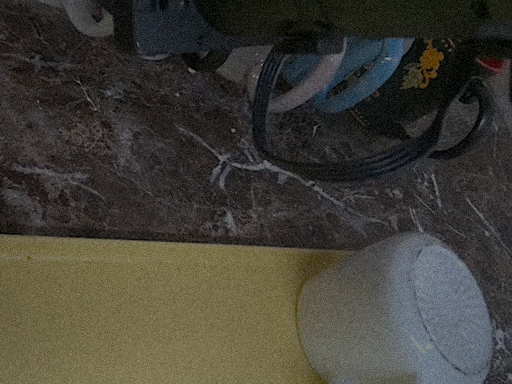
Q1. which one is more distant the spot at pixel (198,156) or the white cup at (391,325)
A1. the spot at pixel (198,156)

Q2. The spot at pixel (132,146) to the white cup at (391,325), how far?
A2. about 189 millimetres

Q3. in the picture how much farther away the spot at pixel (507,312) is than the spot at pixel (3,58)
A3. about 287 millimetres

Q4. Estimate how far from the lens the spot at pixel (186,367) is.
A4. about 288 millimetres

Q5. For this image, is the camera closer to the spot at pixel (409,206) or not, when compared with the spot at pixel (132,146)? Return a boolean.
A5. false

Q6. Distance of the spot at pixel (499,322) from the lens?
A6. about 550 millimetres

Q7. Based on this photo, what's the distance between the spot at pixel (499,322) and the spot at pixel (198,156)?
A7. about 364 millimetres

